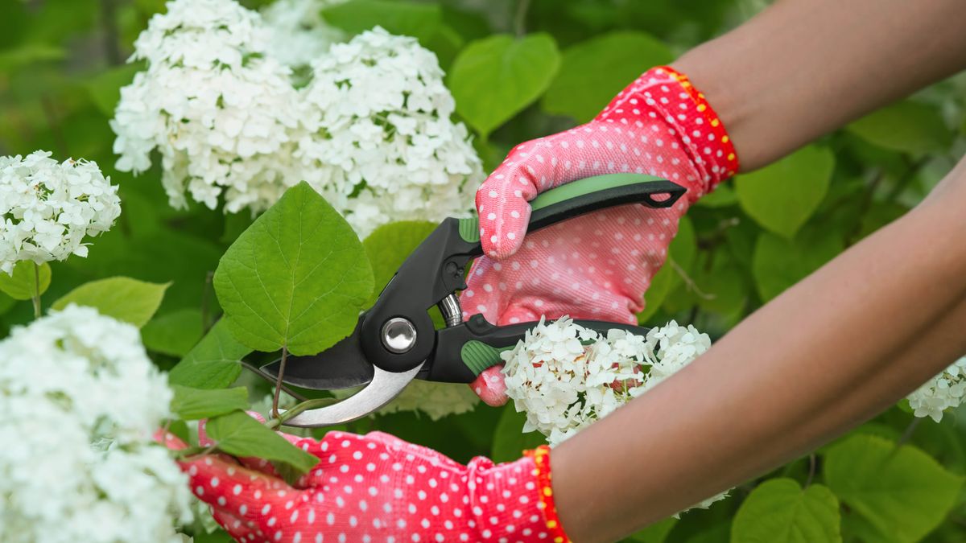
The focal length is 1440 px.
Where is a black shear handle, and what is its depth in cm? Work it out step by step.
Pixel: (464, 245)
Edge pixels: (363, 330), (653, 176)
Size in the image = √((653 − 363)² + (330 − 176)²) = 328 px
Actual size ≈ 14.2 cm
Depth = focal length × actual size ÷ size in the image = 1440 × 14.2 ÷ 328 = 62.3 cm
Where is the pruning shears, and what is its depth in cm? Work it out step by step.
Pixel: (435, 283)
Edge pixels: (285, 422), (653, 176)
Size in the image = √((653 − 285)² + (422 − 176)²) = 443 px
Actual size ≈ 19.1 cm
Depth = focal length × actual size ÷ size in the image = 1440 × 19.1 ÷ 443 = 62.1 cm
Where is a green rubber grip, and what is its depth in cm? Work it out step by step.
Pixel: (588, 200)
Edge pixels: (459, 227), (681, 187)
Size in the image = √((681 − 459)² + (227 − 187)²) = 226 px
Actual size ≈ 9.9 cm
Depth = focal length × actual size ÷ size in the image = 1440 × 9.9 ÷ 226 = 63.1 cm
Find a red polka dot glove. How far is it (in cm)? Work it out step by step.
Pixel: (600, 238)
Edge pixels: (472, 385), (701, 96)
Size in the image = √((701 − 472)² + (385 − 96)²) = 369 px
Actual size ≈ 17.5 cm
Depth = focal length × actual size ÷ size in the image = 1440 × 17.5 ÷ 369 = 68.3 cm
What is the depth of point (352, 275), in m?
0.585
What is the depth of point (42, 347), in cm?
48.9
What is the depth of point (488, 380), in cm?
62.3
